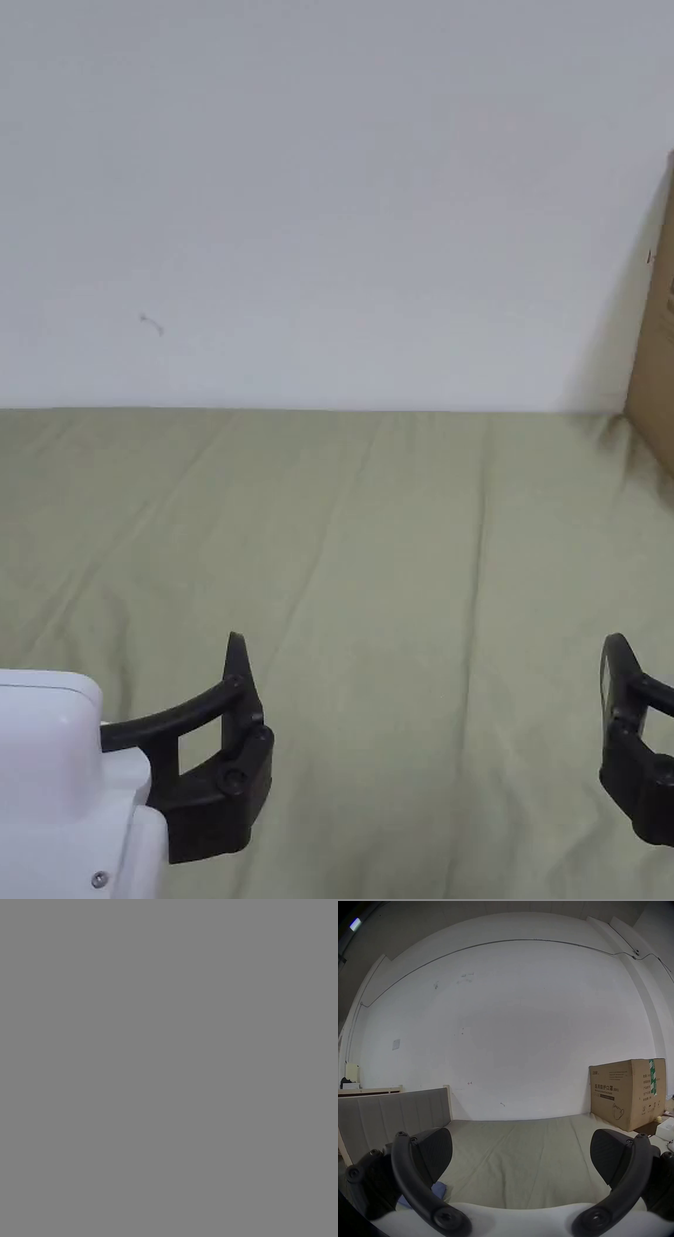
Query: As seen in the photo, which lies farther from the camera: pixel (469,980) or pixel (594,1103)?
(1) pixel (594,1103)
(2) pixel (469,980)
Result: 2
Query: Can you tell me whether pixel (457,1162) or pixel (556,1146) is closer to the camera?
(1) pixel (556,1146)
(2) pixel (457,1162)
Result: 2
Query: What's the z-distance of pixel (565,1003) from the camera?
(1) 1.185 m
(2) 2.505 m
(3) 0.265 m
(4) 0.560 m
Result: 1
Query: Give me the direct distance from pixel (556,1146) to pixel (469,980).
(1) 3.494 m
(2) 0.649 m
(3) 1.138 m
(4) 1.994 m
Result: 4
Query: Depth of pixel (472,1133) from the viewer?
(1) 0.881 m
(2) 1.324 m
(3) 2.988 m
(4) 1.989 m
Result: 1
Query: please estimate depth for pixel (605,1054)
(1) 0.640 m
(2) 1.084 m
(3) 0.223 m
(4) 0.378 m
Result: 2
